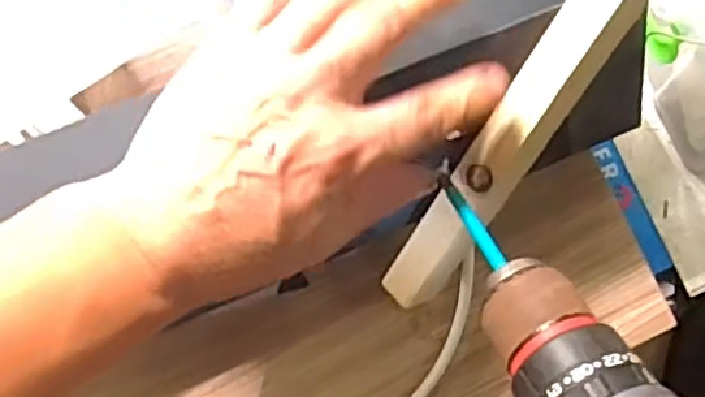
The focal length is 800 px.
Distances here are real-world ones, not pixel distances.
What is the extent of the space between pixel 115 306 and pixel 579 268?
279mm

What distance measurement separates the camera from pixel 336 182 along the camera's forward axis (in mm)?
305

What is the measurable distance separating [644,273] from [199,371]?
0.26 metres

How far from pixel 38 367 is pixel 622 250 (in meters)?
0.33

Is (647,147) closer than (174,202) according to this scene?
No

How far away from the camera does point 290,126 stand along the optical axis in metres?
0.30

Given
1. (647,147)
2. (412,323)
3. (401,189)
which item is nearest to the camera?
(401,189)

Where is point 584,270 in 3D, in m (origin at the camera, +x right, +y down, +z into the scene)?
(0.137, 0.042, 0.460)

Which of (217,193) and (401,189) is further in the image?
(401,189)

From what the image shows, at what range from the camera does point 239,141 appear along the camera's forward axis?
0.30 metres

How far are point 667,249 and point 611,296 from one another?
0.207ft

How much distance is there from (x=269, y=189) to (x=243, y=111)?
0.100 ft

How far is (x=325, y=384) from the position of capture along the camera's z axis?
1.489 feet

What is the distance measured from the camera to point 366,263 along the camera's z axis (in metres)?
0.46

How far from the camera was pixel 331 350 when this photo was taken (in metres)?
0.46

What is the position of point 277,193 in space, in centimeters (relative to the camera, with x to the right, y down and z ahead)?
(-2.6, -0.1, 29.9)

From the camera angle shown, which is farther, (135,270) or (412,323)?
(412,323)

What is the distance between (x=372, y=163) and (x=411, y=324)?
174 mm

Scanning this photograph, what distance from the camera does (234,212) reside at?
0.30 metres

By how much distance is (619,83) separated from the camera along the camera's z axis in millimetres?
403

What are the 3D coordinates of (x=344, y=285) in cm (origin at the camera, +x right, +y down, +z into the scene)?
(-0.4, 5.0, 45.9)

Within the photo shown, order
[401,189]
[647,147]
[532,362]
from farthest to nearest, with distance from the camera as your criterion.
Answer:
[647,147] > [401,189] > [532,362]

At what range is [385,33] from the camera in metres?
0.30
